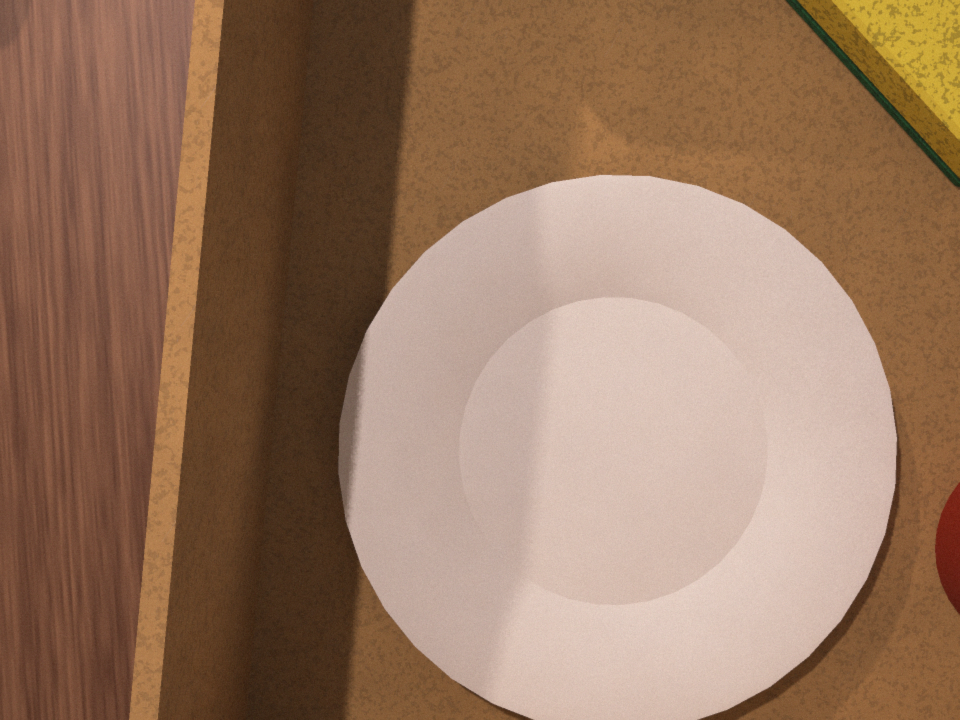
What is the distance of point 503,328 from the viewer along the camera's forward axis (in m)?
0.372

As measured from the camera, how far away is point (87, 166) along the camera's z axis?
379mm

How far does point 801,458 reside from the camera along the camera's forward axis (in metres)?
0.370

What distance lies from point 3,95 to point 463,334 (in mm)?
191

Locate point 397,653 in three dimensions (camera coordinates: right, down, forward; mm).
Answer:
(-30, 108, 380)

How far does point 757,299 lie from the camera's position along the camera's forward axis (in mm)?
366

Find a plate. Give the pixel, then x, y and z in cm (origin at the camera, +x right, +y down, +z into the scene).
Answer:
[617,452], at (5.0, 3.4, 37.4)

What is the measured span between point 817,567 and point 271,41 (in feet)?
0.843

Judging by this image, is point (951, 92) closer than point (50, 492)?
Yes

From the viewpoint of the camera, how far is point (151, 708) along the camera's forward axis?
263 mm

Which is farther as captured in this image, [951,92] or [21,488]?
[21,488]

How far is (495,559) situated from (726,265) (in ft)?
0.441

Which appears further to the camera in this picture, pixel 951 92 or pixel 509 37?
pixel 509 37

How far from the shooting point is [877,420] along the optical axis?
0.363m

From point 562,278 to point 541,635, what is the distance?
129 millimetres

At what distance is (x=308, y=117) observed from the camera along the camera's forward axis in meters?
0.375

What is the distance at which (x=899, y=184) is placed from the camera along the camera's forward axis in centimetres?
37.6

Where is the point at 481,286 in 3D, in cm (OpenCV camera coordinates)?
(0.1, -2.6, 36.6)
